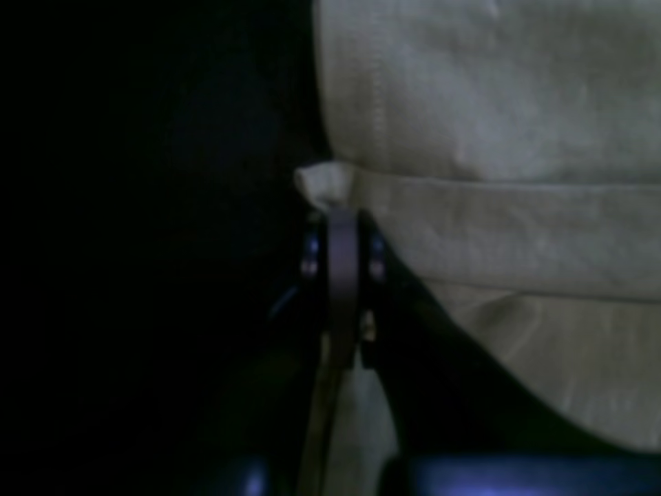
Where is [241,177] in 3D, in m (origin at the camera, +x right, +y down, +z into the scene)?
(-0.028, -0.022, 0.120)

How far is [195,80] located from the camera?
11.9cm

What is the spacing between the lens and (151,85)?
0.121m

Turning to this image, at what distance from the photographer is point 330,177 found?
4.69 inches

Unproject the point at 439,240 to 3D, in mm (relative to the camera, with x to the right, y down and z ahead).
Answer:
(36, -3, 122)

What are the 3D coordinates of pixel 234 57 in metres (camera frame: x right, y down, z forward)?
(-0.030, -0.059, 0.117)

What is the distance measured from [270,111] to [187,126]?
27mm

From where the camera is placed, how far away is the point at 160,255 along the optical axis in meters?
0.126

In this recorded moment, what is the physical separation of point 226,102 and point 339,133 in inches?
1.45

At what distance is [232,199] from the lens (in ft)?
0.395

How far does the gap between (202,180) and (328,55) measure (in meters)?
0.056

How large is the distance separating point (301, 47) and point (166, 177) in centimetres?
5.9

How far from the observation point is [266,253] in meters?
0.120

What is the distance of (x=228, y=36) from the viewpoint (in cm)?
11.7

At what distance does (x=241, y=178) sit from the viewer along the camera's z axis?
0.120m

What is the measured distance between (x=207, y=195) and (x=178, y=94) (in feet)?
0.109

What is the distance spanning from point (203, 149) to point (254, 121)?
0.062ft

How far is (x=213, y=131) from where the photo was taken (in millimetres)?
119
